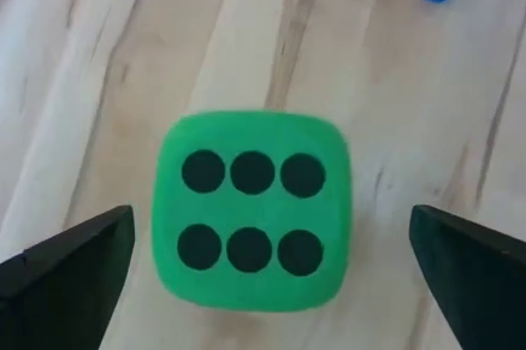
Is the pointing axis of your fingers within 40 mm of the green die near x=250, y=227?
Yes
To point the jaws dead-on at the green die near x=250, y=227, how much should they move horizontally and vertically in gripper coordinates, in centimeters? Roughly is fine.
Left: 1 cm, down: 2 cm
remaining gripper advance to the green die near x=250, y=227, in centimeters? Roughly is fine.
3 cm
